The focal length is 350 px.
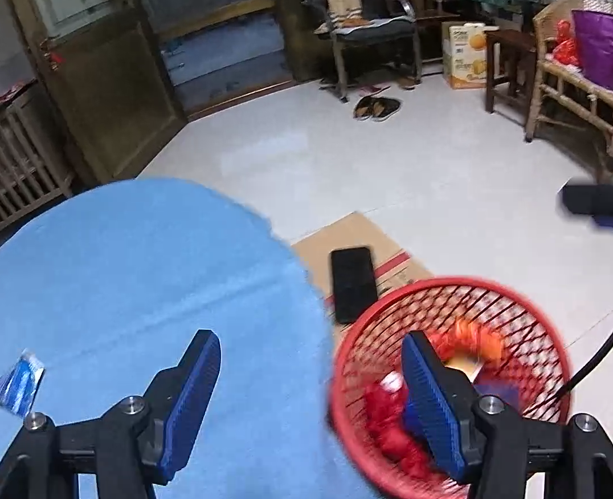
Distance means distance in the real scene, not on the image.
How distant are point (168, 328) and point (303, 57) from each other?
261.6cm

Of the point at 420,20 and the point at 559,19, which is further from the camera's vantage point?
the point at 420,20

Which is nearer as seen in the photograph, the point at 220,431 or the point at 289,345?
the point at 220,431

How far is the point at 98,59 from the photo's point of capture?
159.1 cm

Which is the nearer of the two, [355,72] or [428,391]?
[428,391]

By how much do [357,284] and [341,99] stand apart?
6.386 ft

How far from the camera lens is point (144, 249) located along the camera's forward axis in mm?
447

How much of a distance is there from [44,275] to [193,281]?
12.76 inches

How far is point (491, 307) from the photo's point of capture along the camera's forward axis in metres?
0.36

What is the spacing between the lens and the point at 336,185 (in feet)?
5.06

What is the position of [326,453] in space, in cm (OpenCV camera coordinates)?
(1.5, 15.3, 23.1)

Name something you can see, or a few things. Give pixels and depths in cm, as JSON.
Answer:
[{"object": "blue tablecloth", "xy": [149, 278], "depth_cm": 40.4}, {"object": "black phone", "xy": [353, 275], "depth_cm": 57.9}]

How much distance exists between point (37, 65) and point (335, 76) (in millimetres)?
2061

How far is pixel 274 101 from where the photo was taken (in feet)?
7.93

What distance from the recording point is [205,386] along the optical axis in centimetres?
10.1

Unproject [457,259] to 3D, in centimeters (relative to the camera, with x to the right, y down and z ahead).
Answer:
(51.3, 3.6, 110.9)

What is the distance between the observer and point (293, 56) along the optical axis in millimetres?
2429

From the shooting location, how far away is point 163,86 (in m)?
2.21
